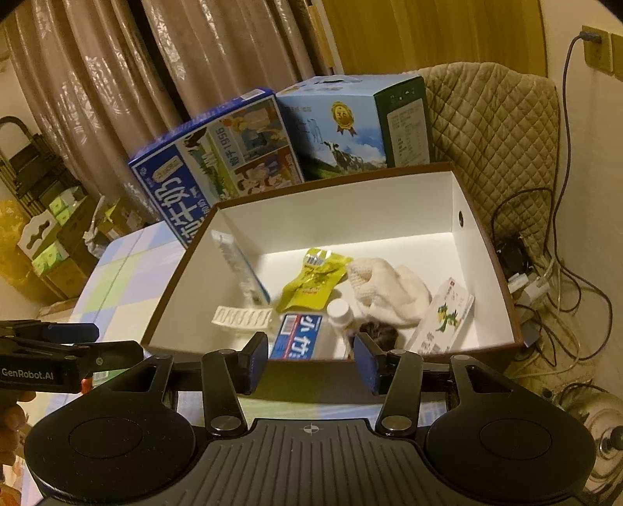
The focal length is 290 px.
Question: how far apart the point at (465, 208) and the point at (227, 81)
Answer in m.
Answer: ~1.367 m

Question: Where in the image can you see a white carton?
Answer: (444, 317)

